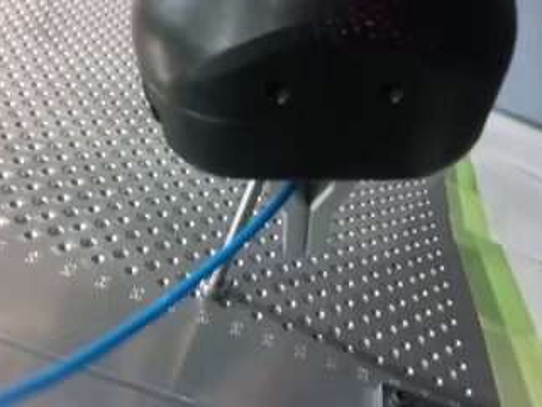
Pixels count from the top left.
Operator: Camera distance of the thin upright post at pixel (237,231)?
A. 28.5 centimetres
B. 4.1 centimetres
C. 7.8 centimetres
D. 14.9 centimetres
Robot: A.
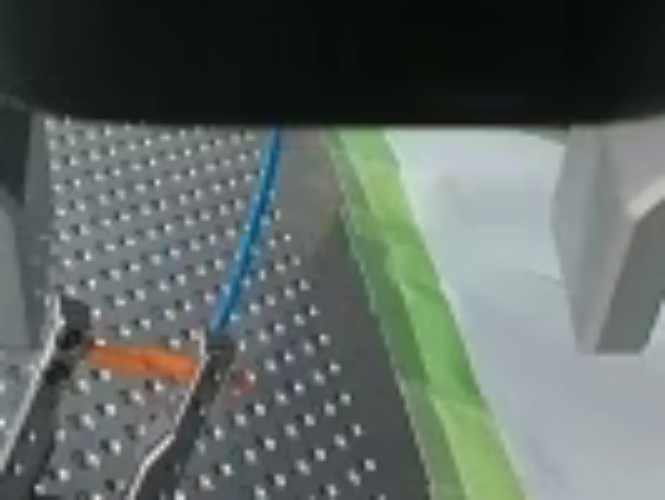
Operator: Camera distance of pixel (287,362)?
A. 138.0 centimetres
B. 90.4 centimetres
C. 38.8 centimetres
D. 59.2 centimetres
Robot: D.
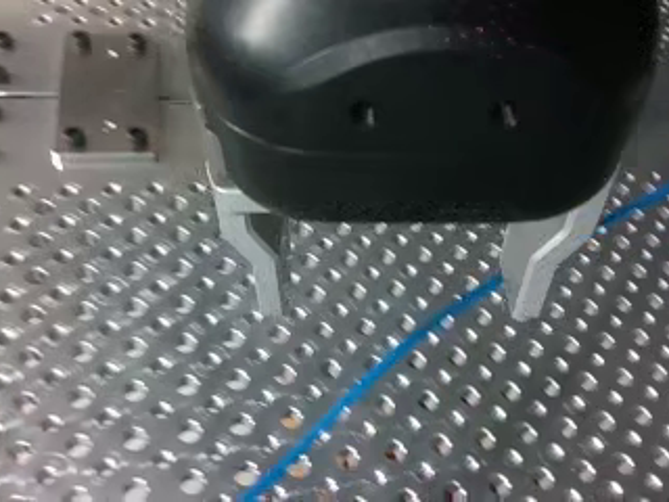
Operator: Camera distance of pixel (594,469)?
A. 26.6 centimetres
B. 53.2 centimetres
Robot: A.
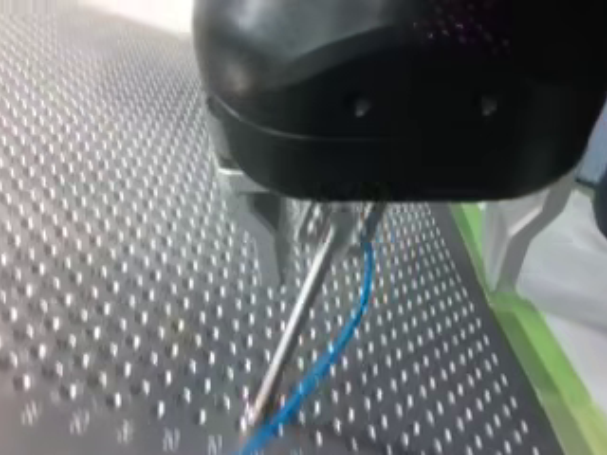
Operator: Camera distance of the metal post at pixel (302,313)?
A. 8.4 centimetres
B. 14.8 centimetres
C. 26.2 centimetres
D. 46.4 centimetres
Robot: C.
